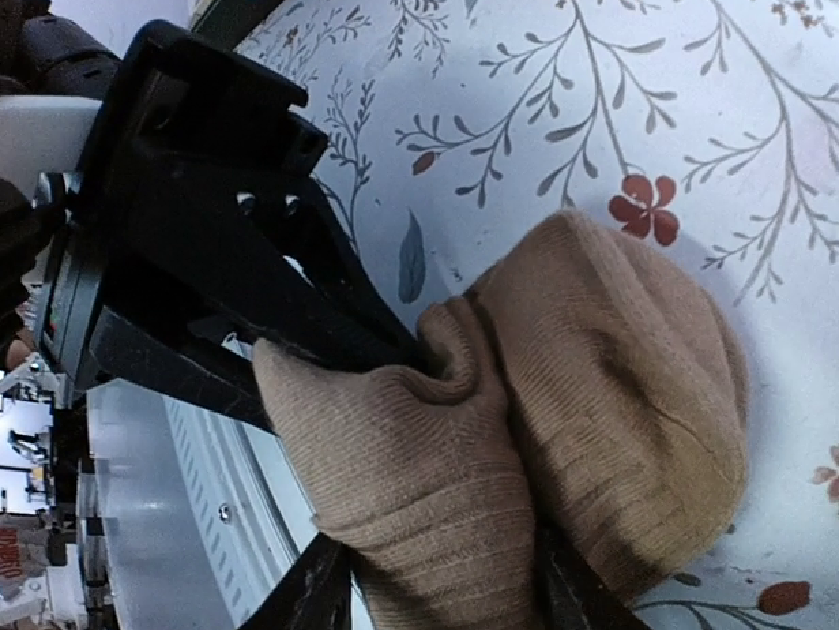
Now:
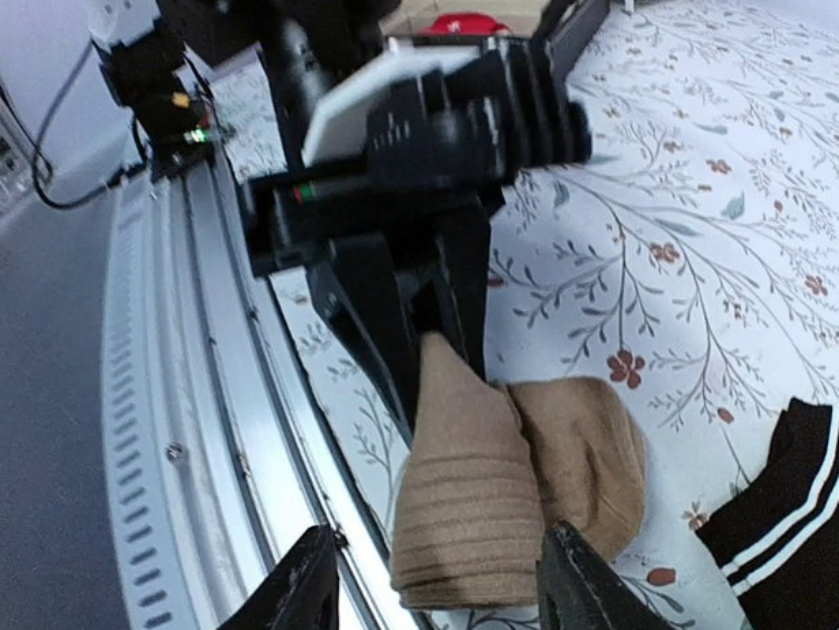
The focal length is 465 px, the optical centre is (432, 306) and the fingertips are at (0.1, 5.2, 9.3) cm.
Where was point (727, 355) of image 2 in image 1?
[822, 103]
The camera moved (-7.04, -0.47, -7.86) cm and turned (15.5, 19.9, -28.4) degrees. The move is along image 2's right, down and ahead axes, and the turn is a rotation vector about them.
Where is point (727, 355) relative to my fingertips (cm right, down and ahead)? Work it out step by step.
In image 1: (822, 103)
Lens distortion: too large to triangulate
Depth ≈ 17.6 cm
Right of the camera ≈ 13.0 cm
Down from the camera ≈ 2.2 cm
From the fingertips = (right, down, depth) - fingertips = (13.0, 2.2, 17.6) - (0.1, 5.2, 9.3) = (12.9, -3.0, 8.3) cm
Is that point where the fingertips would close? no
